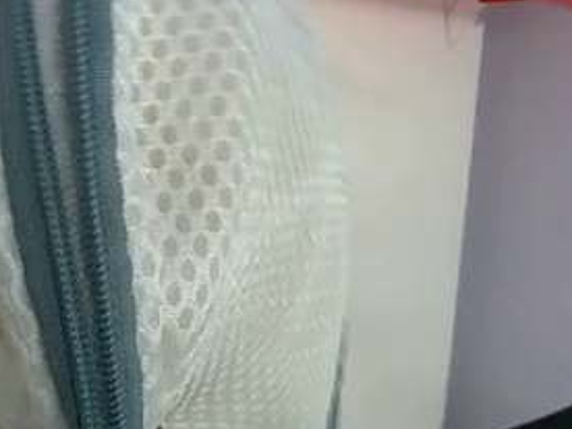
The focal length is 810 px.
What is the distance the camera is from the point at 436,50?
0.645 m

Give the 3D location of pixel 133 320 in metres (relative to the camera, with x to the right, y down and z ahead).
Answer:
(-0.021, 0.014, 0.109)

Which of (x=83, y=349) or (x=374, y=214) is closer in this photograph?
(x=83, y=349)

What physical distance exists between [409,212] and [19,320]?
0.537 meters

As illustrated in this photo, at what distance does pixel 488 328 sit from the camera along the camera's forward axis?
0.802m

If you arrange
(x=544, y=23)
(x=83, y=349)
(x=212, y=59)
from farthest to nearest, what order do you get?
(x=544, y=23), (x=212, y=59), (x=83, y=349)

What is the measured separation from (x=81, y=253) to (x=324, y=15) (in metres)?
0.401

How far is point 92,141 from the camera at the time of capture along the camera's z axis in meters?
0.104

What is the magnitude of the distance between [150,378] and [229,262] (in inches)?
0.93

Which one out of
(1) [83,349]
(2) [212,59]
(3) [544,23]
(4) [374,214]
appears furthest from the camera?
(3) [544,23]

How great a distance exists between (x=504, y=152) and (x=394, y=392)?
0.281 meters

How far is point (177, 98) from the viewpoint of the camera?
0.120m

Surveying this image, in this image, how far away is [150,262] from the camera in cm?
11.3

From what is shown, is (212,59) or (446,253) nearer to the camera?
(212,59)

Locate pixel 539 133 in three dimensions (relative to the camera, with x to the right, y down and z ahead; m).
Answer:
(0.228, -0.071, 0.783)

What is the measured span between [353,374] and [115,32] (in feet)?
1.547

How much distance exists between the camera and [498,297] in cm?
79.8

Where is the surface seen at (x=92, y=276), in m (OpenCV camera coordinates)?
(-0.026, 0.008, 0.104)

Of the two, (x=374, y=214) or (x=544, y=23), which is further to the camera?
(x=544, y=23)

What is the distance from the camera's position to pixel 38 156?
0.337ft

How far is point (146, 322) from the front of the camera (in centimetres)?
11.1

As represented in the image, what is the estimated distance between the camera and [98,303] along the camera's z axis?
104mm

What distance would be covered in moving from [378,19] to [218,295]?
1.478 ft
